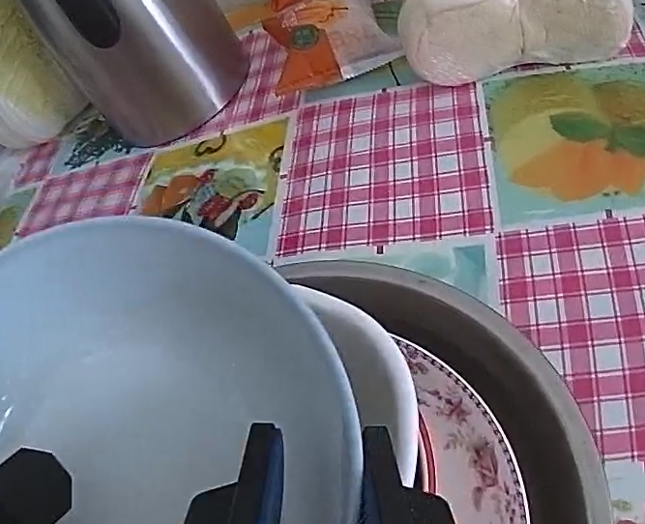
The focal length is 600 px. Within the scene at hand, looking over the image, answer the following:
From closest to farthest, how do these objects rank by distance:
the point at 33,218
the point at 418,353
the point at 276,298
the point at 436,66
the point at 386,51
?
the point at 276,298
the point at 418,353
the point at 436,66
the point at 386,51
the point at 33,218

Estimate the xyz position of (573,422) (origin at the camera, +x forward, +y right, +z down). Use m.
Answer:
(0.178, 0.083, 0.052)

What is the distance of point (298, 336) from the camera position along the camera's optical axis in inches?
4.91

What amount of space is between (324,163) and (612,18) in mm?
201

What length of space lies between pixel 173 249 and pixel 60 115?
427 millimetres

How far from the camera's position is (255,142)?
406mm

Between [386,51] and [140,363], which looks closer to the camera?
[140,363]

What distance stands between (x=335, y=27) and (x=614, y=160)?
20.2 cm

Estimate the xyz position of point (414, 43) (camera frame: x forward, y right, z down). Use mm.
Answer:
(339, 56, -132)

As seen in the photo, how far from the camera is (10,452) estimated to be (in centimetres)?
13.9

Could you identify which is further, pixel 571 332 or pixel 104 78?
pixel 104 78

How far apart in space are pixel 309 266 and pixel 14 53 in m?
0.345

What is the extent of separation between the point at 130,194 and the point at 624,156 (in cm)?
33.5

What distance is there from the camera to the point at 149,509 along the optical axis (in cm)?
13.8

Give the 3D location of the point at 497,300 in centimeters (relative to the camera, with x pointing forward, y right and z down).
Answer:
(27.9, 8.5, 1.8)

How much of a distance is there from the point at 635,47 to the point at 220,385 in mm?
349

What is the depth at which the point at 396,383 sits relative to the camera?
138 millimetres

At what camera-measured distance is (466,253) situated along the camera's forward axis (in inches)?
11.79

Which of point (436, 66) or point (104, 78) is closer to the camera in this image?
point (436, 66)

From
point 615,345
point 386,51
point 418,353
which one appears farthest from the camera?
point 386,51

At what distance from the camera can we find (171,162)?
431 mm

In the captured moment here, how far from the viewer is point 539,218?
29.5cm

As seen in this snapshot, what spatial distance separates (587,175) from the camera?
0.294 m
